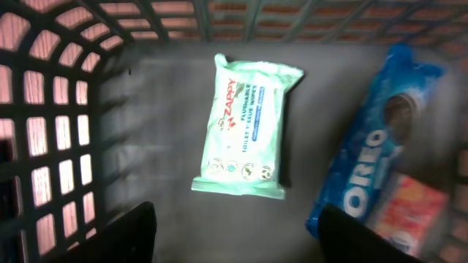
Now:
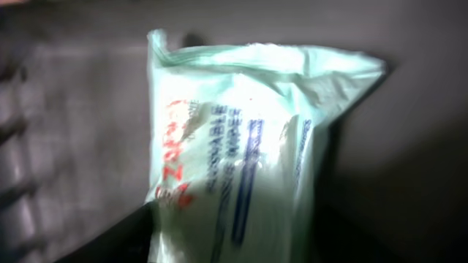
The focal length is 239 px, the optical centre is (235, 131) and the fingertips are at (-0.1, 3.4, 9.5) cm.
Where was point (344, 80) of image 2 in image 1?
[290, 77]
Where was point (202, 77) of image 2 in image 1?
[242, 73]
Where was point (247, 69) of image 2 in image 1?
[258, 71]
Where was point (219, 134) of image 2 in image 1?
[247, 95]
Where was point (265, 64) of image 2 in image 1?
[264, 69]
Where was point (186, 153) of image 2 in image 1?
[234, 103]
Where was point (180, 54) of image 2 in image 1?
[230, 64]
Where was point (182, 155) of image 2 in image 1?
[232, 104]
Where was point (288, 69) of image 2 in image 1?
[272, 71]
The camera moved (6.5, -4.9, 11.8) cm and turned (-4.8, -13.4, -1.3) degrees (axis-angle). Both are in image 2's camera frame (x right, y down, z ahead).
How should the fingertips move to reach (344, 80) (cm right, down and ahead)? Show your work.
Match in image 1: (290, 77)
Lens distortion: small, but the parallax is too slight for a reliable depth
Depth by eye ≈ 7.9 cm
Right of the camera = (x − centre x) × depth ÷ focal length = (344 − 235) × 7.9 ÷ 239 = 3.6 cm
Down from the camera = (y − centre y) × depth ÷ focal length = (80 − 131) × 7.9 ÷ 239 = -1.7 cm
Offset = (right, down, depth) − fingertips = (3.6, -1.7, 7.9) − (-0.1, 3.4, 9.5) = (3.7, -5.1, -1.6) cm
Between the fingers? no
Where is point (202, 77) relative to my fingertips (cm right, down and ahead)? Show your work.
Match in image 1: (242, 73)
Lens distortion: small
Without the rotation = (242, 73) rotated by (4.8, 13.4, 1.3) degrees = (302, 50)
Disparity in x = 302 − 202 = 100 px
Pixels from centre = 302 − 235 = 67 px
Depth = (focal length × move right − pixels from centre × move ahead) ÷ disparity = (239 × 6.5 − 67 × 11.8) ÷ 100 = (1553.5 − 790.6) ÷ 100 = 762.9 ÷ 100 = 7.6 cm
Right of the camera = (x − centre x) × depth ÷ focal length = (202 − 235) × 7.6 ÷ 239 = -1.0 cm
Down from the camera = (y − centre y) × depth ÷ focal length = (77 − 131) × 7.6 ÷ 239 = -1.7 cm
Offset = (right, down, depth) − fingertips = (-1.0, -1.7, 7.6) − (-0.1, 3.4, 9.5) = (-0.9, -5.1, -1.9) cm
Between the fingers? no
